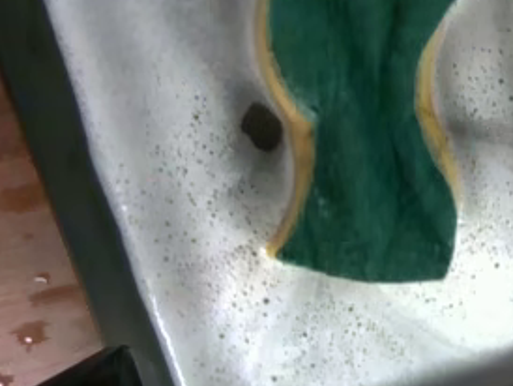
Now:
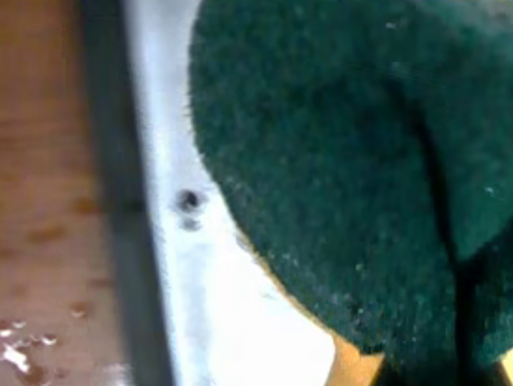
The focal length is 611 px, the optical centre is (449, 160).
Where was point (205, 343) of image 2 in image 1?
[202, 343]
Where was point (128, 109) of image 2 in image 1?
[58, 63]
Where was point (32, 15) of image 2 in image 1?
out of view
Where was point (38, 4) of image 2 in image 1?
out of view
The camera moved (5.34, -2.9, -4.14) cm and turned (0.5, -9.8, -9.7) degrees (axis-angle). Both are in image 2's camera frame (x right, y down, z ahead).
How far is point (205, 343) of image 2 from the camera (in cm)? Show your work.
In image 1: (202, 343)
Lens distortion: small
Without the rotation = (202, 343) rotated by (-0.5, 9.8, 9.7) degrees = (290, 305)
Disparity in x = 290 − 205 = 85 px
Pixels from centre = 290 − 449 = -159 px
Depth = (focal length × move right − pixels from centre × move ahead) / disparity = (611 × 5.34 − (-159) × (-4.14)) / 85 = (3262.74 − 658.26) / 85 = 2604.48 / 85 = 30.6 cm
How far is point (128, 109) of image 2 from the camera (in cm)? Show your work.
In image 1: (58, 63)
Lens distortion: small
Without the rotation = (58, 63) rotated by (-0.5, 9.8, 9.7) degrees = (211, 26)
Disparity in x = 211 − 128 = 83 px
Pixels from centre = 211 − 449 = -238 px
Depth = (focal length × move right − pixels from centre × move ahead) / disparity = (611 × 5.34 − (-238) × (-4.14)) / 83 = (3262.74 − 985.32) / 83 = 2277.42 / 83 = 27.4 cm
